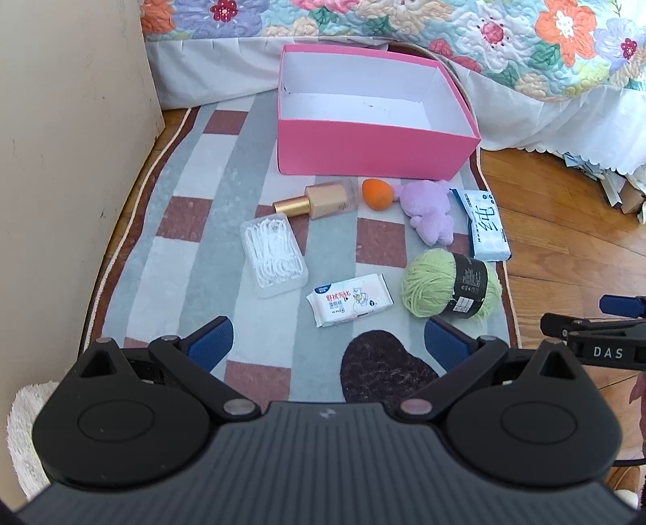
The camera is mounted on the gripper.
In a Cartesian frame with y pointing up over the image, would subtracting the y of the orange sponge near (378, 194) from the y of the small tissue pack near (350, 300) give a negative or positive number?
Negative

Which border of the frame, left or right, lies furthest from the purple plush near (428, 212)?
Left

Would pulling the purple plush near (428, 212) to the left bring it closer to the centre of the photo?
Yes

